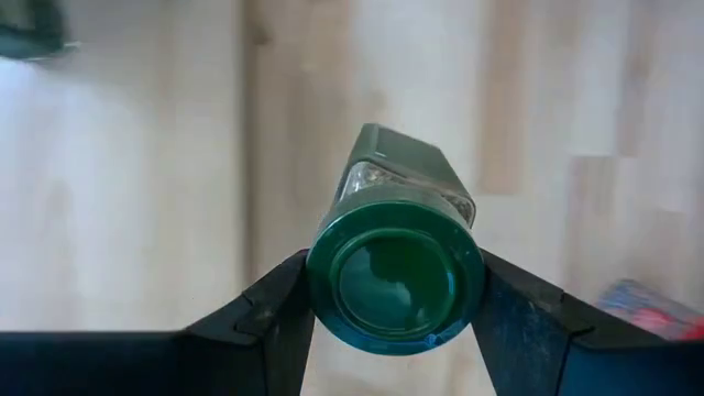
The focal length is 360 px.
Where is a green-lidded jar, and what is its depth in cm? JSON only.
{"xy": [395, 278], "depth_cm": 8.5}
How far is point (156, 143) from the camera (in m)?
0.241
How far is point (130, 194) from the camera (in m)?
0.246
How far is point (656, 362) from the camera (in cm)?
4.2
